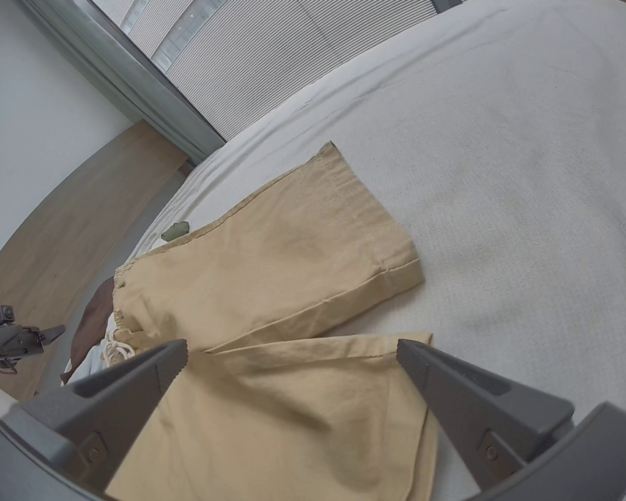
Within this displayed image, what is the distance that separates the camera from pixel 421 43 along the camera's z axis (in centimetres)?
37.0

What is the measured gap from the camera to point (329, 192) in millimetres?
221

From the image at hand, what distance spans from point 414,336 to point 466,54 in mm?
399

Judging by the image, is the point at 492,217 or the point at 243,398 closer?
the point at 492,217

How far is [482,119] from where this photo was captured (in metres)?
0.157

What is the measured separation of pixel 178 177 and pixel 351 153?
1.301 m

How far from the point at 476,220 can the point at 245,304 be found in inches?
6.25

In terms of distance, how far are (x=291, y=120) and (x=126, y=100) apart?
3.879ft

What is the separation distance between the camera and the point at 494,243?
10.5 centimetres

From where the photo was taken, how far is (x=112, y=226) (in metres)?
0.793

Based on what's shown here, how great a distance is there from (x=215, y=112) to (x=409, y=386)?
1.429 m

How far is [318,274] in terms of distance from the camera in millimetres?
147

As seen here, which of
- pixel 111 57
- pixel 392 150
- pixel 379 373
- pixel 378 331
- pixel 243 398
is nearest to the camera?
pixel 379 373

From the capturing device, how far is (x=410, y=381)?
0.302 feet

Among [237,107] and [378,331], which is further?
[237,107]

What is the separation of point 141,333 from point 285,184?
0.295 m

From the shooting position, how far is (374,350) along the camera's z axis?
0.101m

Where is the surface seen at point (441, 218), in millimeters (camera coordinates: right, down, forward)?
(82, -19, 135)

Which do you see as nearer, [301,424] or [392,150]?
[301,424]

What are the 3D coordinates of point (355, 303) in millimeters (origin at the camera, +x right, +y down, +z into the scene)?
(23, 28, 121)

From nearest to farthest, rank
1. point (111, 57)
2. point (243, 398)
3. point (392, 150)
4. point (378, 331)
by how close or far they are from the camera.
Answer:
1. point (378, 331)
2. point (243, 398)
3. point (392, 150)
4. point (111, 57)

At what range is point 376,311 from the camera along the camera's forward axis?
124mm

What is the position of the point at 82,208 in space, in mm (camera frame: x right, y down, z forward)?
(-1004, -162, 686)
